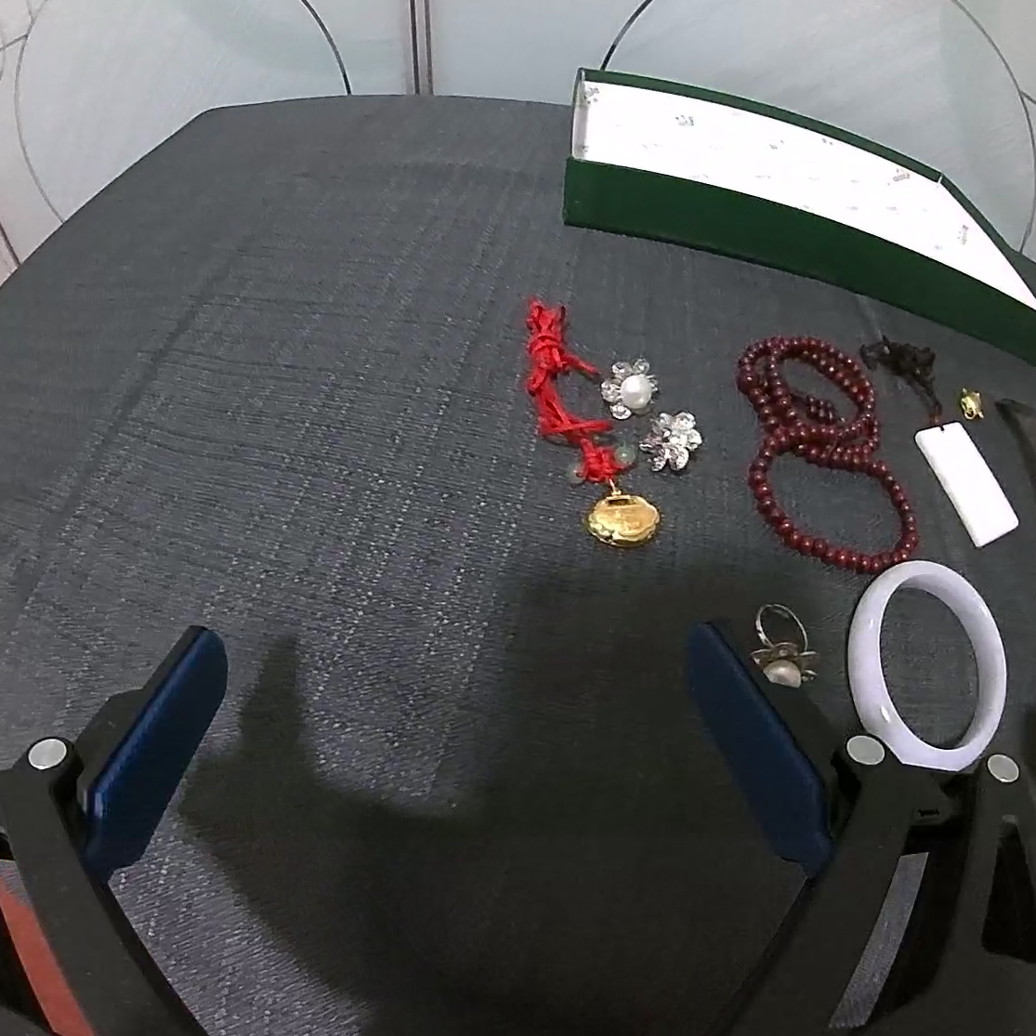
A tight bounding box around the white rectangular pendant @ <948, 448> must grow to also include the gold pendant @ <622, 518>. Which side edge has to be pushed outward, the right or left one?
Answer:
Left
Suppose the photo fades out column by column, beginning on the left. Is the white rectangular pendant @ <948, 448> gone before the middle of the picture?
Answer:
No
